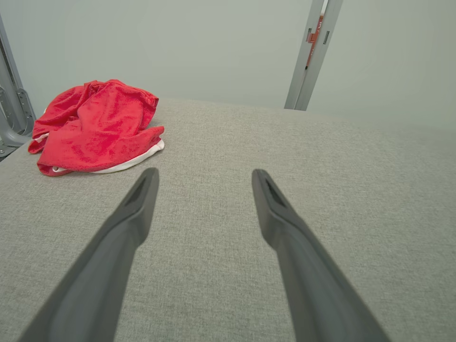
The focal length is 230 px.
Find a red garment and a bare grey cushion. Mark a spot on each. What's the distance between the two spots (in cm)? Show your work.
Red garment: at (93, 134), depth ≈ 29.0 cm
Bare grey cushion: at (390, 188), depth ≈ 27.3 cm
Gap across the image ≈ 37.0 cm
Depth gap = 29.0 - 27.3 = 1.7 cm
Straight-line distance = √(gap across the image² + depth gap²) = √(37.0² + 1.7²) = 37.0 cm
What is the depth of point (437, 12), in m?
0.583
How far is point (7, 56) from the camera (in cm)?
79.1
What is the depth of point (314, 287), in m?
0.060
